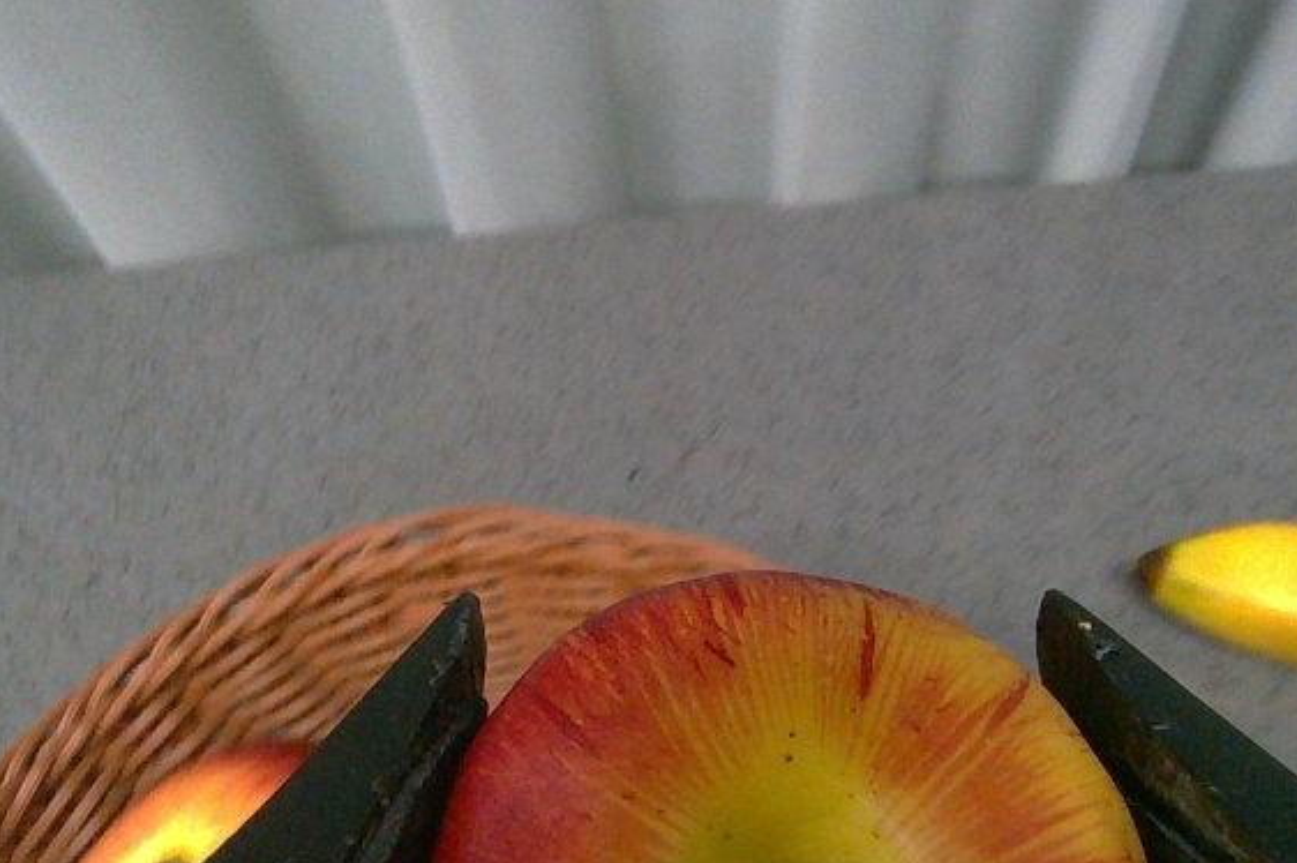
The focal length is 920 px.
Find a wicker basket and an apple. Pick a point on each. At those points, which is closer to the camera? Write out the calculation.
Wicker basket: at (294, 640), depth ≈ 20.9 cm
Apple: at (748, 762), depth ≈ 7.2 cm
Comparison: 7.2 < 20.9
Closer: apple
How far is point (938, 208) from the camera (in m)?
0.385
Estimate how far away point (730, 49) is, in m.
0.351
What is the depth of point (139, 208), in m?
0.377
